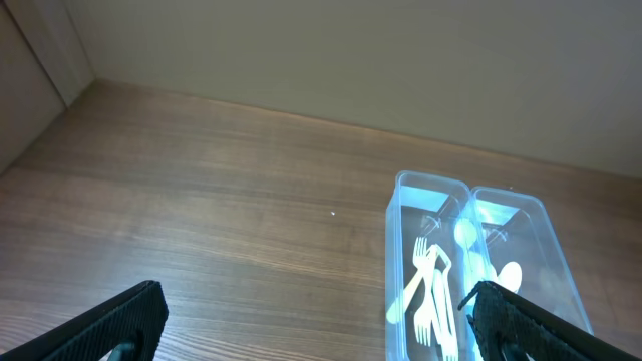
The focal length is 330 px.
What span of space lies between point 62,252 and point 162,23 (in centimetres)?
44.9

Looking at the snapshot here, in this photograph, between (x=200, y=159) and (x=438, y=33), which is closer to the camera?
(x=438, y=33)

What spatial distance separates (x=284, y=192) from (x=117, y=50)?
0.479 meters

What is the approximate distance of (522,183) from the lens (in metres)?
0.734

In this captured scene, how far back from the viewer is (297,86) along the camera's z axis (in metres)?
0.711

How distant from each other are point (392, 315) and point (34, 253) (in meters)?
0.554

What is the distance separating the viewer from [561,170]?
777 millimetres

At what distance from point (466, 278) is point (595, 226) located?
35.6 centimetres

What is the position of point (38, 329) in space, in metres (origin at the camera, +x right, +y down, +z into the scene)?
(-0.382, 0.200, 0.436)

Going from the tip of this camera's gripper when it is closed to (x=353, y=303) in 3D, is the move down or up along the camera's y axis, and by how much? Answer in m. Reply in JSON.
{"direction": "down", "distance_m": 0.160}

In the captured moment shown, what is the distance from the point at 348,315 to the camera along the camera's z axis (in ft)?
1.650

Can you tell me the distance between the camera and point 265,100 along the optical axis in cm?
75.2

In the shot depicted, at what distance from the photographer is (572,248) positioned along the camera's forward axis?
64.0cm

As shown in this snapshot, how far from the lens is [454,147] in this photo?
77.5 centimetres

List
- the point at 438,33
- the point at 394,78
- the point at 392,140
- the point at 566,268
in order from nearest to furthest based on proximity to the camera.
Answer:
the point at 566,268
the point at 438,33
the point at 394,78
the point at 392,140

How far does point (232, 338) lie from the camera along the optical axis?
0.460 m

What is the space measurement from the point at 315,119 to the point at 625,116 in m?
0.654

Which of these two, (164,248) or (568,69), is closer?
(164,248)

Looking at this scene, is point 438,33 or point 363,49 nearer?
point 438,33

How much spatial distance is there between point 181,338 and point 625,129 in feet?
3.108

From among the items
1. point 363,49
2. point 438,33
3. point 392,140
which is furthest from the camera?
point 392,140

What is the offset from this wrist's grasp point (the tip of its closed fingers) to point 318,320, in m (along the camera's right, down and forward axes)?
(-0.004, 0.177, 0.396)

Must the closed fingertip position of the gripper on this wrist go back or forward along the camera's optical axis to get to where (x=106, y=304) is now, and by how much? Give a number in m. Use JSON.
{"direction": "back", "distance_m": 0.020}

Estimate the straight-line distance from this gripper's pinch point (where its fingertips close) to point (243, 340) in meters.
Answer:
0.428

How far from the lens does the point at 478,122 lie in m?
0.728

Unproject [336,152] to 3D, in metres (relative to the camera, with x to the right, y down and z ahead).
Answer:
(0.033, -0.062, 0.713)

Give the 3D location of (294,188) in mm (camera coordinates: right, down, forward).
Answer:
(-53, 13, 640)
